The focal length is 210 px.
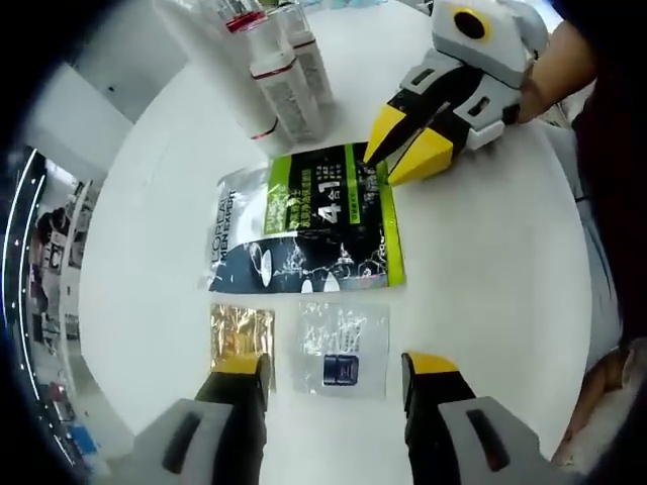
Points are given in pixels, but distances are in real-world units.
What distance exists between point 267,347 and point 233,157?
186 millimetres

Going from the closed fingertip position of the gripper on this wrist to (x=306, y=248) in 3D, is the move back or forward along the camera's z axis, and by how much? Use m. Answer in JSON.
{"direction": "forward", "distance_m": 0.021}

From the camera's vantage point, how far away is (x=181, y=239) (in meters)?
0.18

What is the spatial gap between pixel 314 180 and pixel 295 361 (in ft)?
0.44

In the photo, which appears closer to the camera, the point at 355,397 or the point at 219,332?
the point at 355,397

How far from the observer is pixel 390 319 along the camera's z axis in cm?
12.5

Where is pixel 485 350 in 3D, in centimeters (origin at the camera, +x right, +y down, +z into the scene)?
(10.2, 6.3, 10.5)

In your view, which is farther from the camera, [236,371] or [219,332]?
[219,332]

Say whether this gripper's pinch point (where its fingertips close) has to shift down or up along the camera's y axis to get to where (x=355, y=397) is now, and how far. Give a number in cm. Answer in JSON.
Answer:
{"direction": "down", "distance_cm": 4.2}

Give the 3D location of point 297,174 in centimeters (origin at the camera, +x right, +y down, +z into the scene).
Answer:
(-2.8, -6.6, 16.3)

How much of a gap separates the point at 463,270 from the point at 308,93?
0.538 feet

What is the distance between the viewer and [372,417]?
111 mm

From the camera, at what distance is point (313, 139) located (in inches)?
6.47

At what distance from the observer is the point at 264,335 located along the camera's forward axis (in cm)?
14.0

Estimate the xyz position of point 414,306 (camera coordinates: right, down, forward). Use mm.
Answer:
(51, 32, 124)

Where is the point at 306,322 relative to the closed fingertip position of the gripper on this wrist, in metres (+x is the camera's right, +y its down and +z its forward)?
(-0.014, -0.006, 0.012)

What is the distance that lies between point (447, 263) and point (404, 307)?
0.04 metres

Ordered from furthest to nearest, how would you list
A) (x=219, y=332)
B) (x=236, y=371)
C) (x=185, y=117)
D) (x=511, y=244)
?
(x=185, y=117), (x=219, y=332), (x=511, y=244), (x=236, y=371)

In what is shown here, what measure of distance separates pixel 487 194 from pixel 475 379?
0.14 metres

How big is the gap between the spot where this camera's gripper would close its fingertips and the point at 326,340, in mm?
8

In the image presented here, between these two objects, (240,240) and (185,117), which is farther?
(185,117)

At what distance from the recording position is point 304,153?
0.17 m

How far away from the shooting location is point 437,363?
0.280 feet

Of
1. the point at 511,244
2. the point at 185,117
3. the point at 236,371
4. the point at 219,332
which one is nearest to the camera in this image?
the point at 236,371

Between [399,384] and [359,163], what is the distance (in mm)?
160

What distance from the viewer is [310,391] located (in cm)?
12.4

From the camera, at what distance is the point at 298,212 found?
154 millimetres
